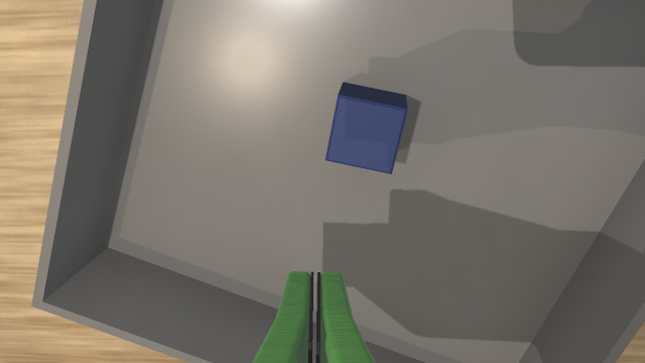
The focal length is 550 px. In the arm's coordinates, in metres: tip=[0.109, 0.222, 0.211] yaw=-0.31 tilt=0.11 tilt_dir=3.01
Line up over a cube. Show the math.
Cube: pixel (367, 127)
Spot straight below the gripper: (345, 157)
Error right in the picture: about 0.011 m
Error up in the picture: about 0.025 m
Picture right, in the arm's axes = (cos(yaw), sin(yaw)) = (cos(-0.31), sin(-0.31)) = (0.952, -0.305)
Picture up, in the arm's axes = (-sin(yaw), cos(yaw)) = (0.305, 0.952)
Move = error right * picture right + error up * picture up = 0.011 * (0.952, -0.305) + 0.025 * (0.305, 0.952) = (0.018, 0.020) m
Target = tip + move = (0.109, 0.222) + (0.018, 0.020) = (0.127, 0.242) m
Length of the move = sqrt(0.018^2 + 0.020^2) = 0.027 m
Lined up to begin with (within 0.02 m)? 0.027 >= 0.02, so no
